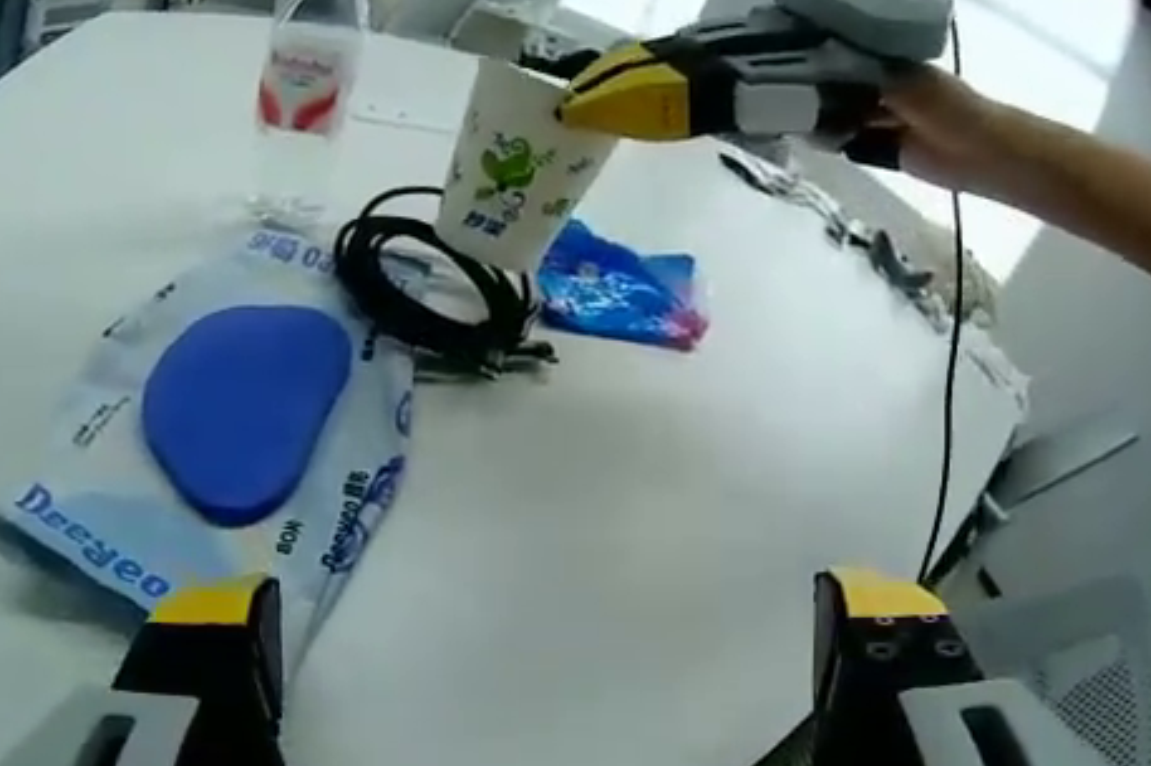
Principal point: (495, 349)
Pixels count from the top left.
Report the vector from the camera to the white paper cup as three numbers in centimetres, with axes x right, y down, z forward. (-0.8, -7.3, 21.2)
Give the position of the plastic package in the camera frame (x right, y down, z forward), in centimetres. (-10.6, 2.0, 17.5)
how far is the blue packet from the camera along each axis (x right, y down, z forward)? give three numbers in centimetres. (6.5, -4.7, 35.5)
